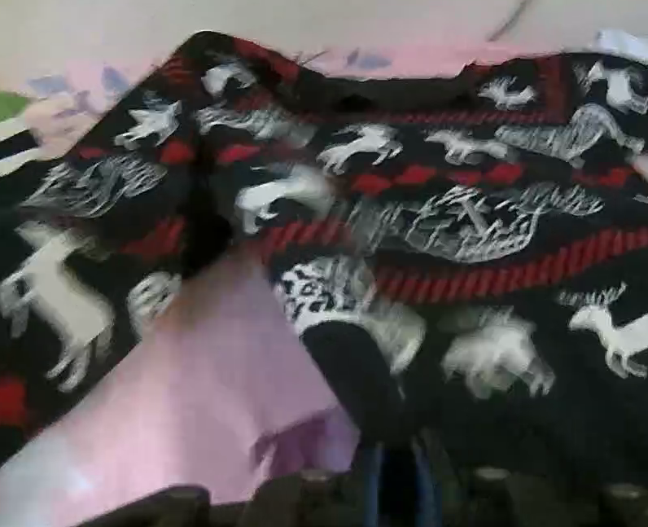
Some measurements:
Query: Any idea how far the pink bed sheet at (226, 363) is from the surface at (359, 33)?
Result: 42.0 cm.
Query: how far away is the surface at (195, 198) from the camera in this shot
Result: 35.2 cm.
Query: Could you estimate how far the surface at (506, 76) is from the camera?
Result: 57.5 cm.
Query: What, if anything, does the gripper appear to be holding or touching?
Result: Possibly the black sweater's edge
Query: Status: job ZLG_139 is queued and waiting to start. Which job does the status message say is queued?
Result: ZLG_139
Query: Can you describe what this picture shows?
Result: A black knitted sweater with white animal figures and red patterned bands is spread out on a pink sheet, with part of a dark gripper at the bottom edge.
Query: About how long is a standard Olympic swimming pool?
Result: An Olympic swimming pool is 50 metres long.
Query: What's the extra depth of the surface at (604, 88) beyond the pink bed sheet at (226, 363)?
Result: 25.3 cm.
